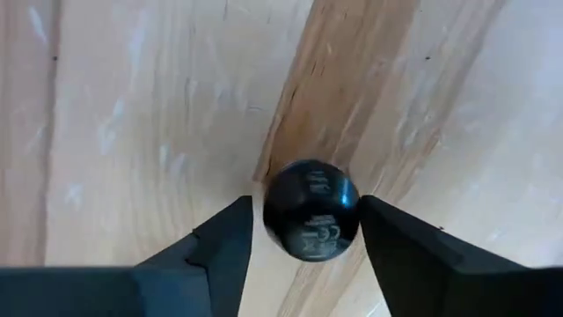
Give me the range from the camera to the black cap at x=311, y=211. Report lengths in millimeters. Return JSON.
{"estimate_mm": 92}

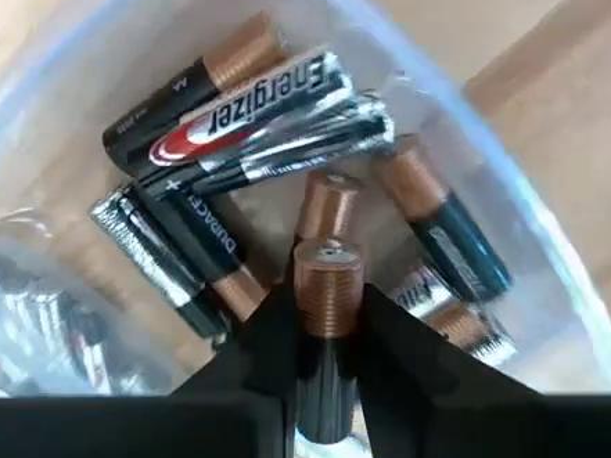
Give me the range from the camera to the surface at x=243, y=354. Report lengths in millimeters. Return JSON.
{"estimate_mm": 69}

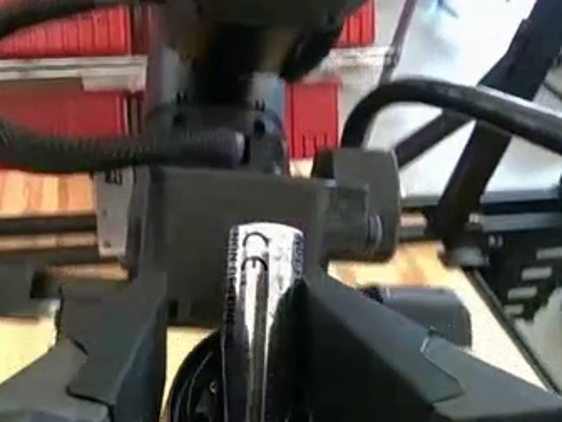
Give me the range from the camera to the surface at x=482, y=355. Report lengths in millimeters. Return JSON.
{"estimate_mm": 611}

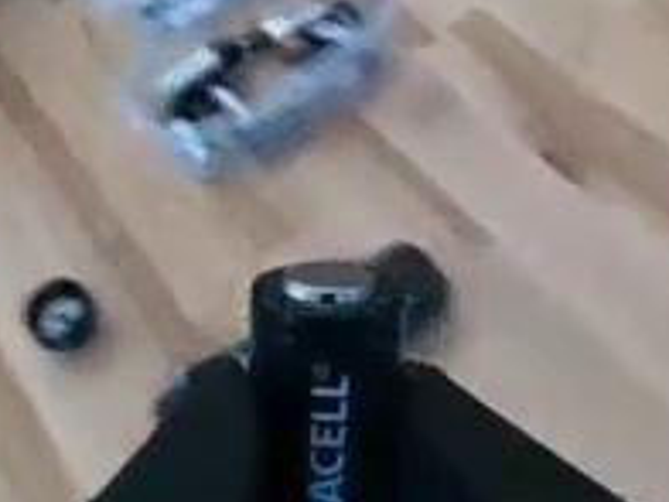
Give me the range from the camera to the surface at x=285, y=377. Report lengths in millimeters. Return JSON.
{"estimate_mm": 92}

